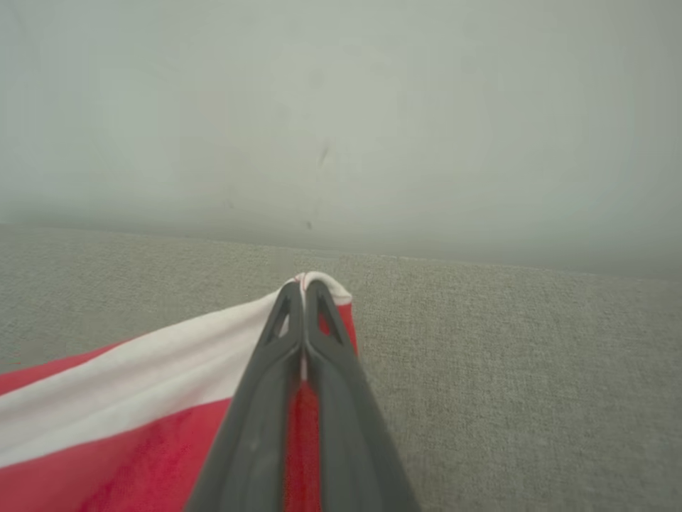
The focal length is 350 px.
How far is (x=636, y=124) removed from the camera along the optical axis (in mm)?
256

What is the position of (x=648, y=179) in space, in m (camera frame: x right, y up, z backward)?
(0.235, 0.058, -0.277)

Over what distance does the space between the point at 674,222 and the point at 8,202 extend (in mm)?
774

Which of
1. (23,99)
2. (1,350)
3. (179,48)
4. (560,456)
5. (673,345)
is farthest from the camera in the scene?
(23,99)

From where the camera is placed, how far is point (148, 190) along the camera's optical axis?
393 millimetres

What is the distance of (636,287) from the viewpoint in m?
0.170

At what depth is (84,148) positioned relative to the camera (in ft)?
1.222

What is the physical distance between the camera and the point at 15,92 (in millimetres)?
339

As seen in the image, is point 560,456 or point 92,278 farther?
point 92,278

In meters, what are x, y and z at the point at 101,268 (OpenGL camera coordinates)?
(-0.166, -0.008, -0.228)

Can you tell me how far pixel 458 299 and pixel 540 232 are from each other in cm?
19.9

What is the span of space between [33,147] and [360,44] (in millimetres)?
397

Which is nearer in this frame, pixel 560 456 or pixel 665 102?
pixel 560 456

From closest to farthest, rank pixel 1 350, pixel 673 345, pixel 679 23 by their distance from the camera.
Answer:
1. pixel 673 345
2. pixel 1 350
3. pixel 679 23

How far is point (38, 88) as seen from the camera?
0.332m

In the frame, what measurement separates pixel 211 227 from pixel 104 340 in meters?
0.251

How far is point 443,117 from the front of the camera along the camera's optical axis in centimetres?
28.0

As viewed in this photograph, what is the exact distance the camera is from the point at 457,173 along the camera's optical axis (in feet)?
1.010

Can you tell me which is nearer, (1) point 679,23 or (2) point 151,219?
(1) point 679,23

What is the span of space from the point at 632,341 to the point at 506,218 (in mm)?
193

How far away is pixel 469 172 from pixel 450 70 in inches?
3.25

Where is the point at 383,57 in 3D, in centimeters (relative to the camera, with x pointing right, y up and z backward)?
(3.0, 14.2, -26.2)

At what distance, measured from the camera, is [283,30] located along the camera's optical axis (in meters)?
0.262
